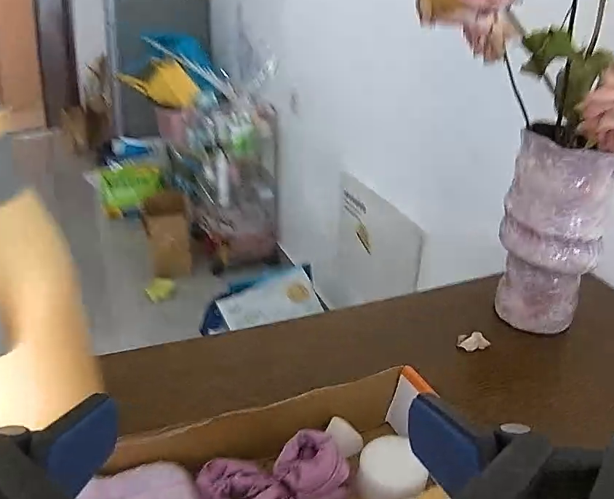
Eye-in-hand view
the point at (567, 190) distance from lens:
54.3 centimetres
3D dist the point at (567, 190) to the point at (281, 498):
42.5 centimetres
measured depth of the point at (281, 498):
37.9 centimetres
the point at (13, 315) camera distance:
33.0 centimetres
the point at (418, 92) distance from viewpoint:
120.6 centimetres
distance between the point at (418, 92) and the point at (252, 473):
101.3 centimetres
the point at (150, 178) → the point at (13, 315) length:
237.0 centimetres
sensor-to-point at (131, 127) distance:
284.1 centimetres
